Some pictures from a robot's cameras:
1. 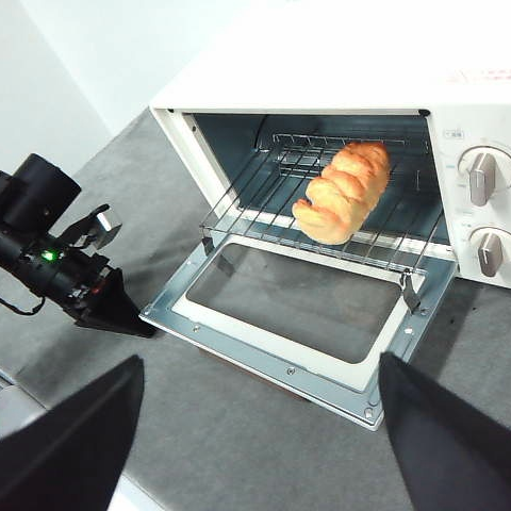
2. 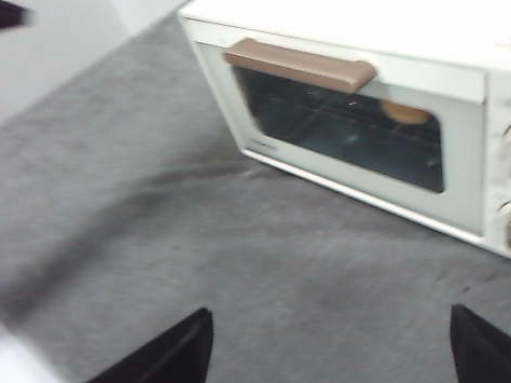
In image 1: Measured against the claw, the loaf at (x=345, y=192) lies right.
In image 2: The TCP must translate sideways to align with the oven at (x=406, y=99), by 5.6 cm to the right.
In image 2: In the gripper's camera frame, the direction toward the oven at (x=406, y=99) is up.
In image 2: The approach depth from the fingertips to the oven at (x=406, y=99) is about 24.9 cm.
